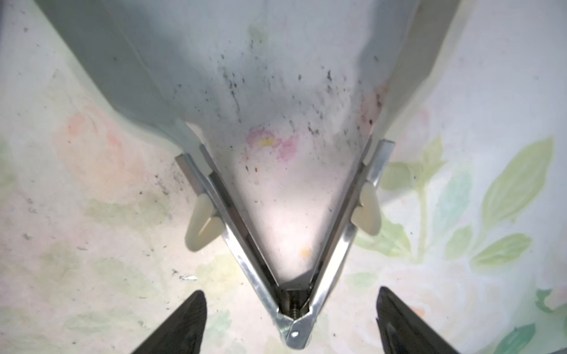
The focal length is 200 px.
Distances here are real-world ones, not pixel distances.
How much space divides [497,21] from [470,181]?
0.07 m

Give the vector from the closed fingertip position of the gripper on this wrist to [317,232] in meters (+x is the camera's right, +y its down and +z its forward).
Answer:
(0.020, -0.022, 0.032)

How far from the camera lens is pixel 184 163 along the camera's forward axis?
0.09 m

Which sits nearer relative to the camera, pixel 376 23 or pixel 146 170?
pixel 376 23

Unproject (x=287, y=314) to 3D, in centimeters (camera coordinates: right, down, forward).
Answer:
(-0.1, 7.6, 12.6)

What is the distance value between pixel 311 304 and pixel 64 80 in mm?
170

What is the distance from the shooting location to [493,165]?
0.373 feet

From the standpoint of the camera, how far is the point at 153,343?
65 millimetres

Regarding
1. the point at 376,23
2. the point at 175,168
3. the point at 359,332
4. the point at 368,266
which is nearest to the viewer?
the point at 376,23

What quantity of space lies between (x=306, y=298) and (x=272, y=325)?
44mm

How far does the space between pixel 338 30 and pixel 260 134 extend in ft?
0.19

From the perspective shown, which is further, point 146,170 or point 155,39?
point 146,170

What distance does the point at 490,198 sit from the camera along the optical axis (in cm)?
12.0

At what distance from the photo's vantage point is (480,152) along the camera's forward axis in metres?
0.11

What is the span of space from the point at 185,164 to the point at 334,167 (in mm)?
75

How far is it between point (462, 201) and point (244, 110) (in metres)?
0.14

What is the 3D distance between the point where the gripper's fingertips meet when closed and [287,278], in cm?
4.5

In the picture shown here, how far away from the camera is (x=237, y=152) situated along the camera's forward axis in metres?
0.11

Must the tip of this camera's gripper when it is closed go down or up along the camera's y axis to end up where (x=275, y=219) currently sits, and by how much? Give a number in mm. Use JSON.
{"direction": "up", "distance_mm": 30}

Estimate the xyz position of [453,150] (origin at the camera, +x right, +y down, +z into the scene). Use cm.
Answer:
(9.1, -1.8, 11.0)

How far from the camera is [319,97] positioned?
10.0 centimetres

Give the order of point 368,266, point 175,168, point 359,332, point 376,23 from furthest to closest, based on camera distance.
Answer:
point 359,332
point 368,266
point 175,168
point 376,23

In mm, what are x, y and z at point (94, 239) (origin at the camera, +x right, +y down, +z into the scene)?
(-122, 32, 125)

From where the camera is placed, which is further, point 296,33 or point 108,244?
point 108,244

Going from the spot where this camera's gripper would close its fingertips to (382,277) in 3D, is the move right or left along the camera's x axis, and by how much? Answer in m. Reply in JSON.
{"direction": "right", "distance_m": 0.067}

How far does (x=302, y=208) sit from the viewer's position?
0.12 meters

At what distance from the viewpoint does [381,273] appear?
0.453 ft
